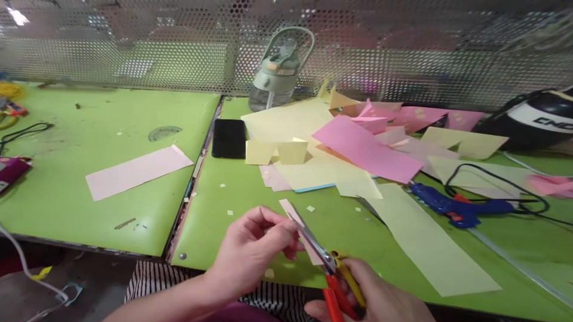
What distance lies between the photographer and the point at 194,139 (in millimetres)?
402

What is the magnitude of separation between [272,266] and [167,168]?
0.883 feet

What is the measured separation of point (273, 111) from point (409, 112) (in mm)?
328

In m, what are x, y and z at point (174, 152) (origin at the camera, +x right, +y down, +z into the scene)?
(-0.219, -0.024, 0.340)

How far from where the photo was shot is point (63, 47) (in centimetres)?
59.1

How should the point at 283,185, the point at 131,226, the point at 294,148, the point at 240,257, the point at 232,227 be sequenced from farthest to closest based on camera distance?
the point at 294,148 → the point at 283,185 → the point at 131,226 → the point at 232,227 → the point at 240,257

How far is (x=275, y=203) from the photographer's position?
0.348m

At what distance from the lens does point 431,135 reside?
58.7cm

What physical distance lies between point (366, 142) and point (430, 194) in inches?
6.19

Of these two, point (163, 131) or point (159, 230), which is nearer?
point (159, 230)

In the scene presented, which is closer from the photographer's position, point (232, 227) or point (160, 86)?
point (232, 227)

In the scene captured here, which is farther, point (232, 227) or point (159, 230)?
point (159, 230)

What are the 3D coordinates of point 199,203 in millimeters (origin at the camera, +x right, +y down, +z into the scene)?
(-144, 98, 298)

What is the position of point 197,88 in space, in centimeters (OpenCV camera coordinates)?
(-27.3, -31.6, 56.5)

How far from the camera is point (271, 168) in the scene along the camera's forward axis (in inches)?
15.89

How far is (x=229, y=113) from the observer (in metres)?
0.516

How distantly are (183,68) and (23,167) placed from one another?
2.220ft

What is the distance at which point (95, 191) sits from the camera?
0.790 ft

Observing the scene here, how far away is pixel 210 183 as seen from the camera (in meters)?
0.333

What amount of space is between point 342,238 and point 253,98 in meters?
0.455

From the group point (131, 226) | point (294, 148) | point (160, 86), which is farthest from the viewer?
point (160, 86)

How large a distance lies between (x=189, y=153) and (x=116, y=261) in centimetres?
100.0

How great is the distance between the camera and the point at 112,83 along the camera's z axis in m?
0.485
